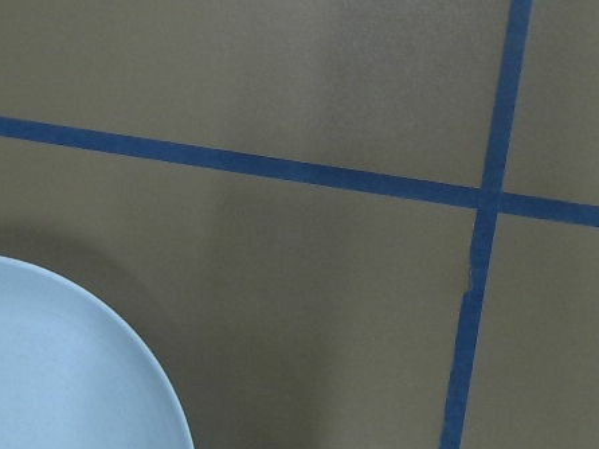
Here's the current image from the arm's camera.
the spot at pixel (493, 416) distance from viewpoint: 11.5 inches
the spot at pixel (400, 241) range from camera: 11.9 inches
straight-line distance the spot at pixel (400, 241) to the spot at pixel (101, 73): 6.8 inches
